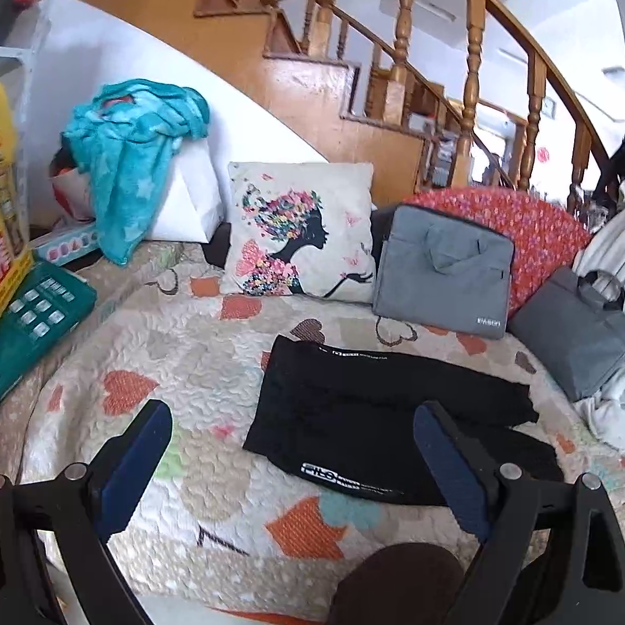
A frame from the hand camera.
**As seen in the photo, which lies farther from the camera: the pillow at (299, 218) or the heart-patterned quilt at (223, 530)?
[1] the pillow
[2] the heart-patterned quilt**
[1]

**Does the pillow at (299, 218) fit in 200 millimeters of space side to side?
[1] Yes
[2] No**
[2]

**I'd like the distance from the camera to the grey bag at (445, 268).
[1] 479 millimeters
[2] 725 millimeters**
[2]

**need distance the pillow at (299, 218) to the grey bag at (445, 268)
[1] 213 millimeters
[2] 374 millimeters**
[2]

